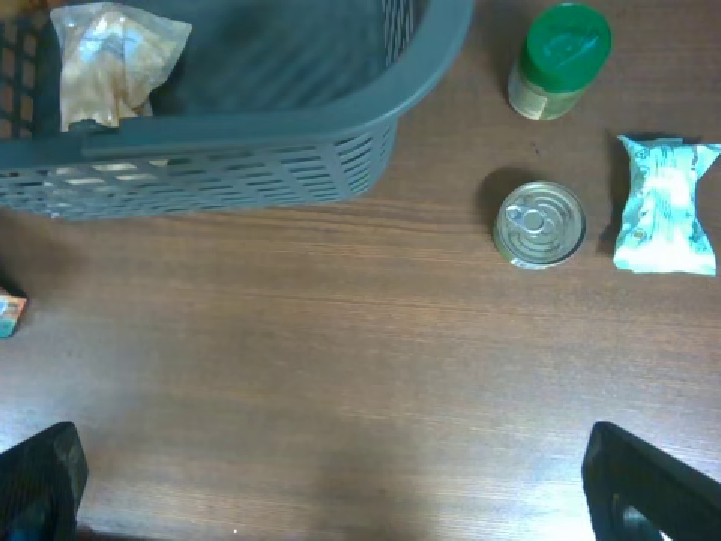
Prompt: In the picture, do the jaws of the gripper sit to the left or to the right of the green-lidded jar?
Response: left

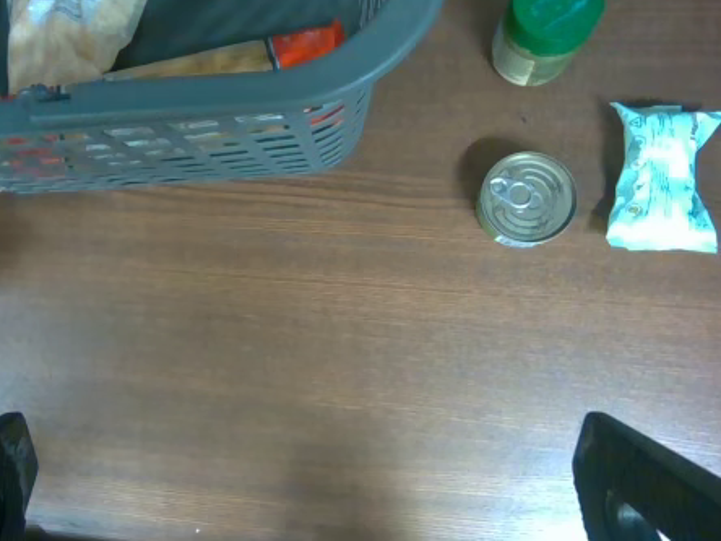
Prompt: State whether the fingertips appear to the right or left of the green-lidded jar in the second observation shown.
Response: left

